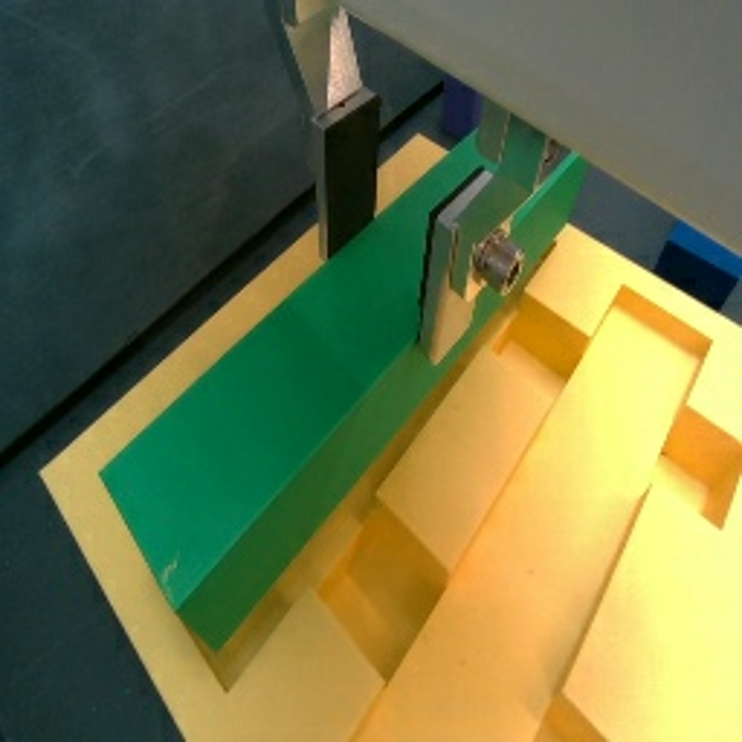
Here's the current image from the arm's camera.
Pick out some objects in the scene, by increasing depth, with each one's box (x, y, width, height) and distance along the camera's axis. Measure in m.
1. blue block: [655, 223, 87, 87], 0.244 m
2. blue block: [441, 75, 40, 64], 0.350 m

